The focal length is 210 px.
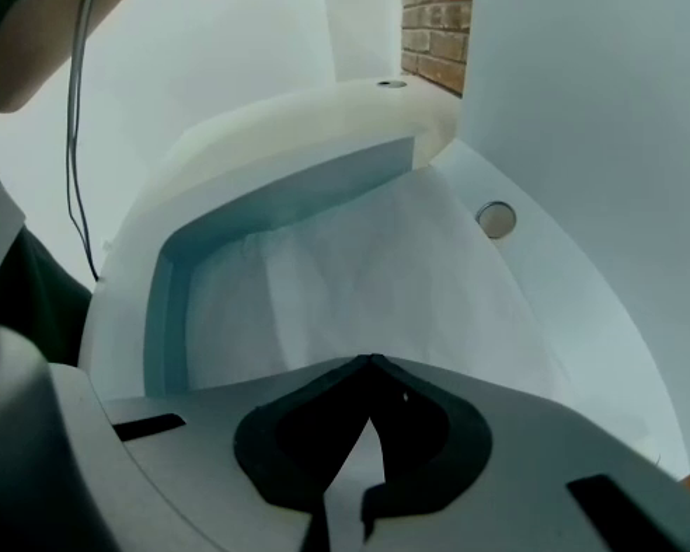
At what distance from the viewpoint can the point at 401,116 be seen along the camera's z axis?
256 mm

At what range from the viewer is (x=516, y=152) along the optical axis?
0.350ft

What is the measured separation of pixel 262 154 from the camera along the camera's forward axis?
261 mm

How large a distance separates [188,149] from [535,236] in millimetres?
541

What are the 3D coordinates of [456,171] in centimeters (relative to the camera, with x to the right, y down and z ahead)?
(9.2, -8.7, 14.9)

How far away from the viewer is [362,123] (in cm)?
25.9

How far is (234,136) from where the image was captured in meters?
0.314

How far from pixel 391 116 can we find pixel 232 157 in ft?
0.820

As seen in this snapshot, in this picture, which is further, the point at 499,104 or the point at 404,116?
the point at 404,116

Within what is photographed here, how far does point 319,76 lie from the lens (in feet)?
1.446

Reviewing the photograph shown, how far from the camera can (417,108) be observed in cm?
26.7

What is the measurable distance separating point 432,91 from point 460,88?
0.189 ft

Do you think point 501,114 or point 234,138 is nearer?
point 501,114

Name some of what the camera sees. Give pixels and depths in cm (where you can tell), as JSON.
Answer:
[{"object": "shallow white drawer", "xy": [166, 306]}, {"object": "round cap", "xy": [495, 219], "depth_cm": 12.4}]

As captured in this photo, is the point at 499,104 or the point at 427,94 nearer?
the point at 499,104

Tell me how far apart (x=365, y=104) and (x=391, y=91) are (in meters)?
0.089

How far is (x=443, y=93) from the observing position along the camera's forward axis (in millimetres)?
298

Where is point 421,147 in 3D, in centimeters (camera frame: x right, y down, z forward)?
(8.7, -14.9, 20.9)
